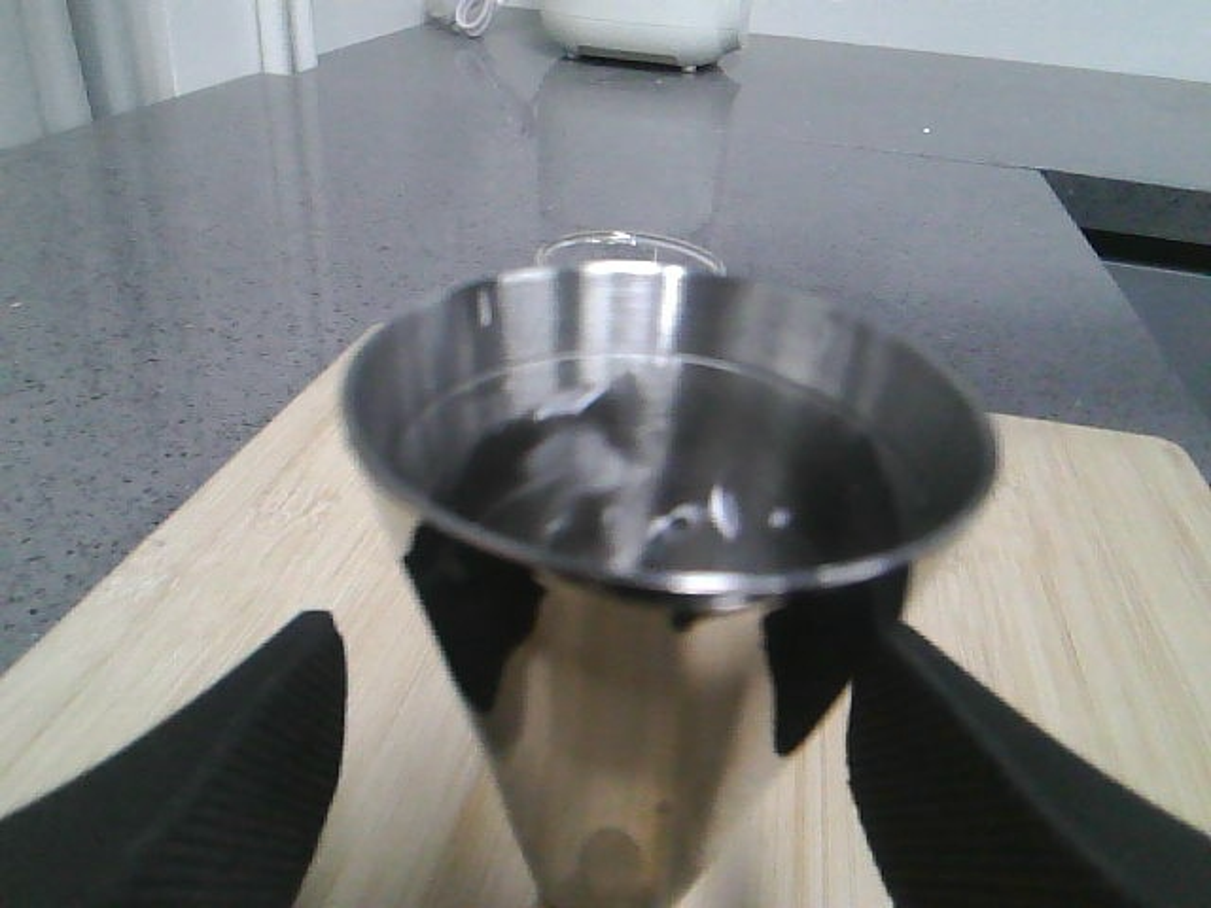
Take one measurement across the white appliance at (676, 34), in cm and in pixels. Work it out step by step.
True size ≈ 19.6 cm
Opposite edges: (551, 34), (746, 34)
Apparent size = 746 - 551 = 195 px
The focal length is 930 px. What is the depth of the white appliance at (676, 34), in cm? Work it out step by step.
Depth = focal length · true size / apparent size = 930 · 19.6 / 195 = 93.5 cm
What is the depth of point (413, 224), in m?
0.49
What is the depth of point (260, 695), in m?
0.09
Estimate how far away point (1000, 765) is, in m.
0.08
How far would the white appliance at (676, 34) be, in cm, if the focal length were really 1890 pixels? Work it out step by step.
Depth = focal length · true size / apparent size = 1890 · 19.6 / 195 = 190.0 cm
